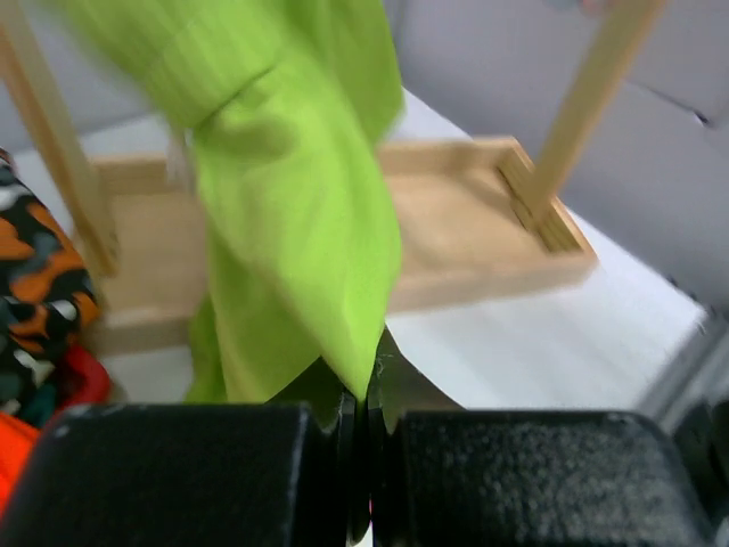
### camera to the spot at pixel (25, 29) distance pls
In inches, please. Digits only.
12.3

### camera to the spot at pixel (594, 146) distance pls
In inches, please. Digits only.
25.3

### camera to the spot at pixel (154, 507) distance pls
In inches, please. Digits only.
1.2

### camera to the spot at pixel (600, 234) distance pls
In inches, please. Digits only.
24.5

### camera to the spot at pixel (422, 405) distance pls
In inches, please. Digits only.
3.0

